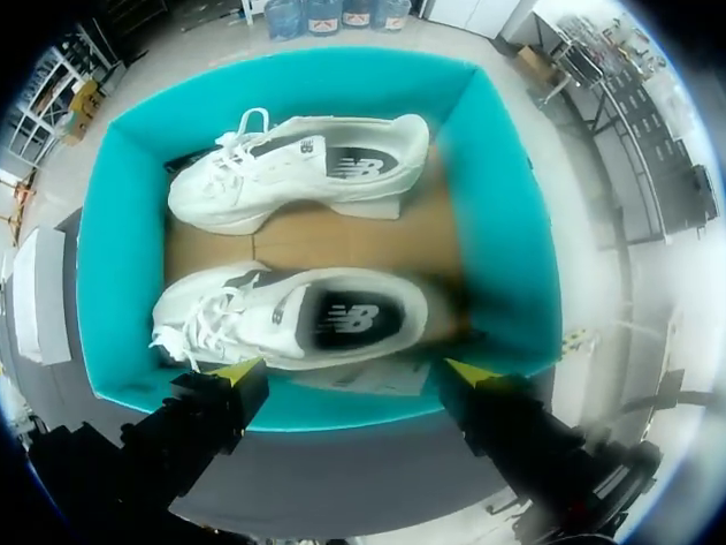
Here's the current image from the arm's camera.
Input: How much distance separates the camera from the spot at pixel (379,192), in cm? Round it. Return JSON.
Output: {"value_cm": 22}
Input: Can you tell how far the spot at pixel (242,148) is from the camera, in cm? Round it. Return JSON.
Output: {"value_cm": 19}
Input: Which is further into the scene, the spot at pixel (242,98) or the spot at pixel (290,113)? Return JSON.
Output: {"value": "spot at pixel (290,113)"}
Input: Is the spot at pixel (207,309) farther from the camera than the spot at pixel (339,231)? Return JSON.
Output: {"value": false}
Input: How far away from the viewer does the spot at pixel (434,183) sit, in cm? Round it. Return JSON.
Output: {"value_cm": 29}
